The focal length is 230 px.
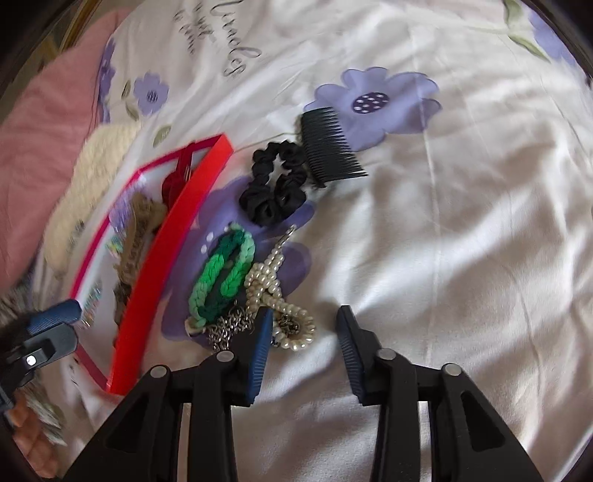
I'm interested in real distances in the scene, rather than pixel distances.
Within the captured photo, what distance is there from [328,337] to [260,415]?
0.196 ft

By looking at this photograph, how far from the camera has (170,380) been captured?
0.063m

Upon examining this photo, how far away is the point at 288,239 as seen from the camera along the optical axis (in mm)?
165

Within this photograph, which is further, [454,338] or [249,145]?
[249,145]

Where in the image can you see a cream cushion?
[92, 178]

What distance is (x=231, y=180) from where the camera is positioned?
0.214 meters

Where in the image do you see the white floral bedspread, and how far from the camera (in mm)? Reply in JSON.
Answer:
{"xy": [463, 222], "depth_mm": 118}

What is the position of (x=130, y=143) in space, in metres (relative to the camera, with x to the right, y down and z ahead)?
(-0.442, -0.286, 0.411)

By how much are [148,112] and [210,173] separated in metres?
0.508

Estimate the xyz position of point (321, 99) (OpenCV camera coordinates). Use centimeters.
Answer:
(2.5, -19.2, 23.6)

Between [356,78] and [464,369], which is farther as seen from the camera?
[356,78]

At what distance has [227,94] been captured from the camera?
29.4cm

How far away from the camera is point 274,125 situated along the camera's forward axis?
9.51 inches

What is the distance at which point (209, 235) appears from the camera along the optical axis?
18.0 centimetres

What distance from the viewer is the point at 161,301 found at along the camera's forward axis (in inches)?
6.37

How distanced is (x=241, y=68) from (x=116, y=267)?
1.239ft

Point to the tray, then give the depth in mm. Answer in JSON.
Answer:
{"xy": [162, 255], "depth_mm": 167}

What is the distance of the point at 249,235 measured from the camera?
17.2cm

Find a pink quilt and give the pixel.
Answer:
[37, 129]

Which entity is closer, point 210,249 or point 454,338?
point 454,338

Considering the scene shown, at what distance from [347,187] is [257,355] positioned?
0.459 ft

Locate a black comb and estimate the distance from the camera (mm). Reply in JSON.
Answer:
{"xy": [329, 148], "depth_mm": 203}

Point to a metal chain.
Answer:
[230, 326]
